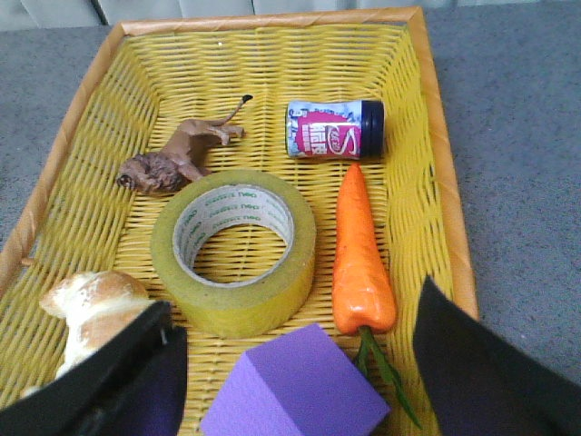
Q1. lateral delta fingertips to the orange carrot at 364,300
A1. Right: 4.3 centimeters.

Q2. lateral delta fingertips to the pink-labelled can
A2. Right: 4.1 centimeters.

Q3. lateral delta fingertips to the tape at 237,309
A3. Left: 3.4 centimeters.

Q4. lateral delta fingertips to the bread roll
A4. Left: 12.0 centimeters.

Q5. Looking at this frame, how far are the fingertips from the purple block?
A5. 10.8 centimeters.

